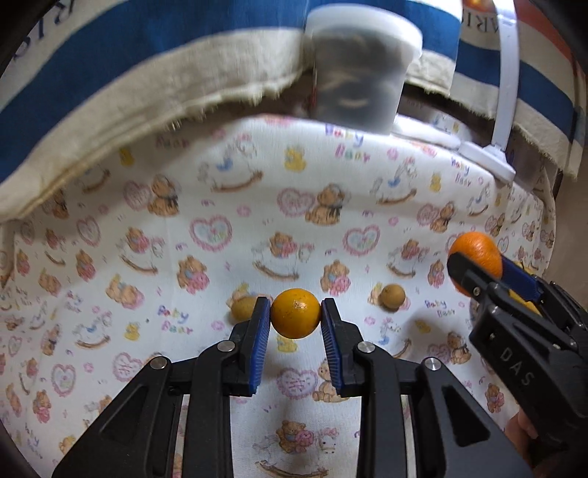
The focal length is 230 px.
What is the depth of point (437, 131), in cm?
20.5
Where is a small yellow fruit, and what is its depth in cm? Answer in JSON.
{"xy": [294, 314], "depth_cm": 10.8}
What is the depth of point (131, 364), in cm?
12.3
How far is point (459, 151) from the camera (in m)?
0.211
